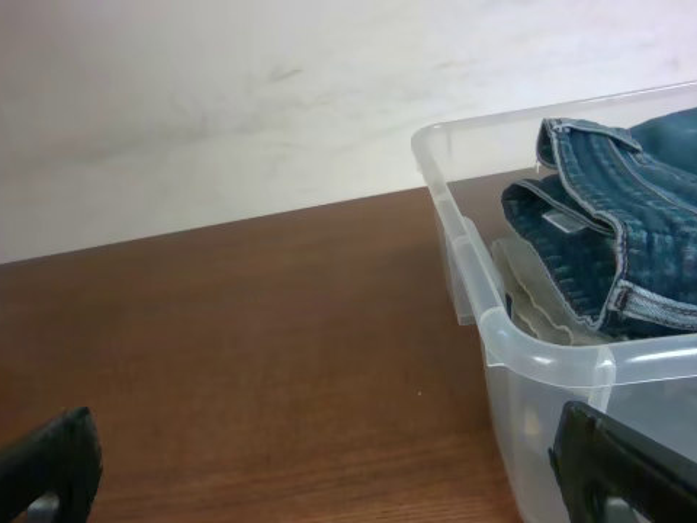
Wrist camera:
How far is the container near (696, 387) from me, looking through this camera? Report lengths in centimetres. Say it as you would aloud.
Sixteen centimetres.
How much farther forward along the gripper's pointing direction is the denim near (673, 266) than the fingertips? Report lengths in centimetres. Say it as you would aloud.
Ten centimetres.
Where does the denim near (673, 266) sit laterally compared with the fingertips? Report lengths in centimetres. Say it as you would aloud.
Right fourteen centimetres.
